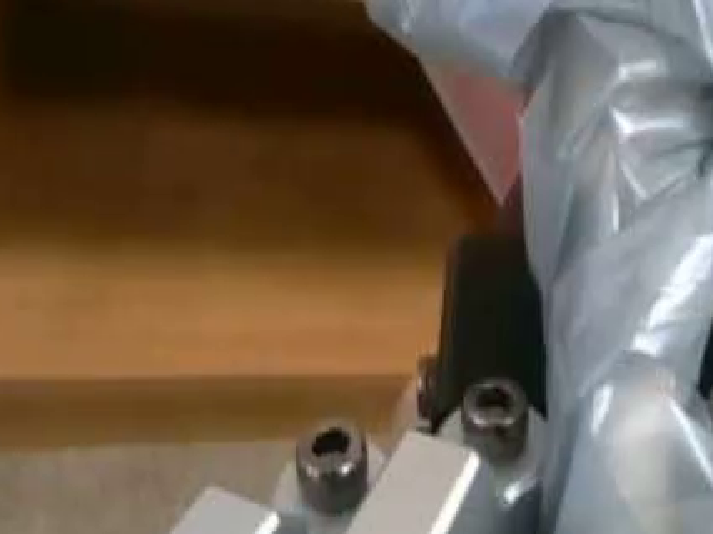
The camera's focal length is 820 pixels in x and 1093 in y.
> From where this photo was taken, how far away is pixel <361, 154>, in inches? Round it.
26
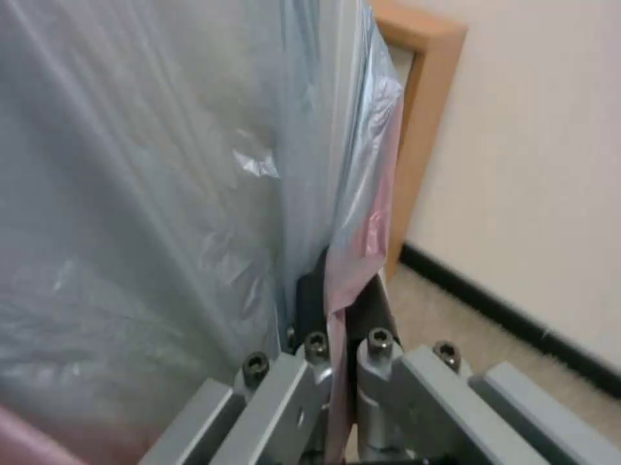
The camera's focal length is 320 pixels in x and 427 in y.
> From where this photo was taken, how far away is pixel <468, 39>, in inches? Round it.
23
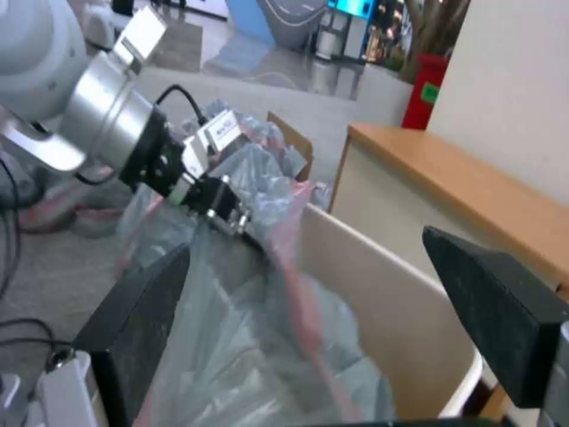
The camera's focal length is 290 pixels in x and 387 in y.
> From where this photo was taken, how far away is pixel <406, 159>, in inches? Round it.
20
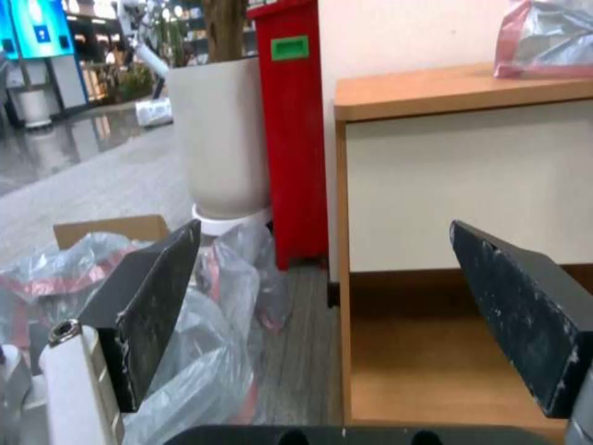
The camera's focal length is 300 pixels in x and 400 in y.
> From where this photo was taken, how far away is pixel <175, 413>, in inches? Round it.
14
